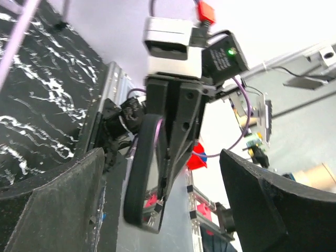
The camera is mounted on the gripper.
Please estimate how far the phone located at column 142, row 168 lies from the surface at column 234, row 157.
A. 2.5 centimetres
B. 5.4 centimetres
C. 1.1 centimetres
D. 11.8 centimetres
B
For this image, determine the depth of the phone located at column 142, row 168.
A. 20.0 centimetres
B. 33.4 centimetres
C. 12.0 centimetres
C
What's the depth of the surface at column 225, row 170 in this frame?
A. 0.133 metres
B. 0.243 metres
A
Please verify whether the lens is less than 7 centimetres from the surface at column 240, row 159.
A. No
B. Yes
A
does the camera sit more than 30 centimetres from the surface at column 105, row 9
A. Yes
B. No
A
